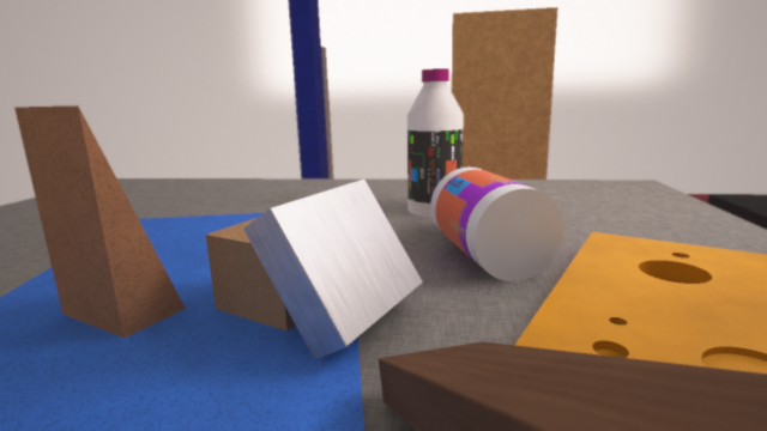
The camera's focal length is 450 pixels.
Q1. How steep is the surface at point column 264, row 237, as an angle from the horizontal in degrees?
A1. 90 degrees.

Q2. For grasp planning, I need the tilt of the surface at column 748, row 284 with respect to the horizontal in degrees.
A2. 0 degrees.

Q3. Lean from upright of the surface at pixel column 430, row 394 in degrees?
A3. 0 degrees.

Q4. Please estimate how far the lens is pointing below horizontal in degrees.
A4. 15 degrees.

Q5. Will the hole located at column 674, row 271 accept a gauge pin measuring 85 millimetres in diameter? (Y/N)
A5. N.

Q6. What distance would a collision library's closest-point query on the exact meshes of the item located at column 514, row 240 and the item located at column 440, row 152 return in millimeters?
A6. 40 millimetres.

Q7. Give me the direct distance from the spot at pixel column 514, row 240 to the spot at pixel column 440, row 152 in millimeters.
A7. 186 millimetres.

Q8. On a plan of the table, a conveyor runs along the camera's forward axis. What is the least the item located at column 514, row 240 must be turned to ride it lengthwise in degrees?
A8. 11 degrees.

